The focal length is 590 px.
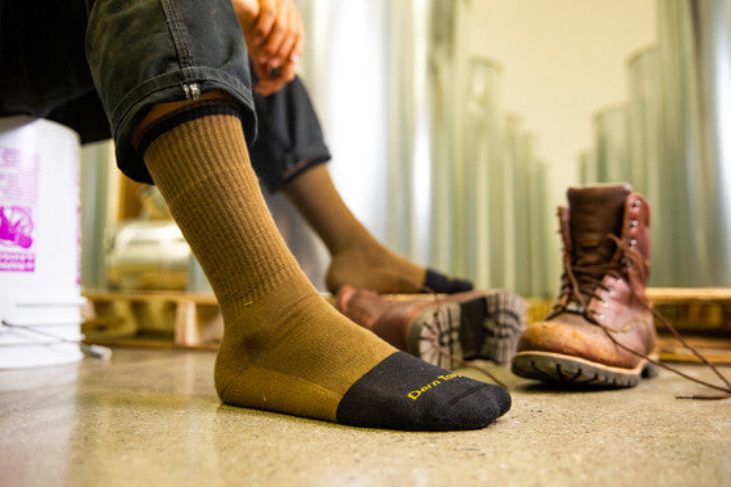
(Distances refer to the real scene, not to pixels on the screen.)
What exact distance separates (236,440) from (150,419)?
0.11 metres

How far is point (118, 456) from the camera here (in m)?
0.37

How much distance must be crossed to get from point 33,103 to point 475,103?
6.89 ft

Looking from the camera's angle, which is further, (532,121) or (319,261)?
(532,121)

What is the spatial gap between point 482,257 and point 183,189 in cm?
173

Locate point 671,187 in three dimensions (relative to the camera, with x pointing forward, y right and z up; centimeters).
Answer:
(136, 70, 13)

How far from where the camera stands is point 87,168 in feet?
5.83

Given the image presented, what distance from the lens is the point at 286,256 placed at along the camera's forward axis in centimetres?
50

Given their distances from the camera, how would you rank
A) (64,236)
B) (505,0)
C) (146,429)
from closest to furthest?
(146,429)
(64,236)
(505,0)

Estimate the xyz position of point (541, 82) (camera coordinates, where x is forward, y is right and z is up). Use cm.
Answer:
(321, 95, 88)

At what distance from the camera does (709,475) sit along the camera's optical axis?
13.0 inches

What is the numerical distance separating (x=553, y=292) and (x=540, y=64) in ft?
3.98

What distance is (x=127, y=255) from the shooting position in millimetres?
1475

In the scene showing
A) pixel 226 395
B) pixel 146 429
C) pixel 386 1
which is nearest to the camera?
pixel 146 429

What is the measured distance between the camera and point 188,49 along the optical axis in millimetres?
439

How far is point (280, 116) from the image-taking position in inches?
36.3

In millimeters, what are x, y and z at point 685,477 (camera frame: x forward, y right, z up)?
(327, 176, -129)

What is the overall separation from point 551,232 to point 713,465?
3321mm

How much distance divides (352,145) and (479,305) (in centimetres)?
48

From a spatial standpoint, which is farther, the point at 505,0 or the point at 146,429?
the point at 505,0

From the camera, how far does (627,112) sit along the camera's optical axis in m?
2.28

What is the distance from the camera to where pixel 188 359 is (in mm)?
1002

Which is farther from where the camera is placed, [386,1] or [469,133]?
[469,133]
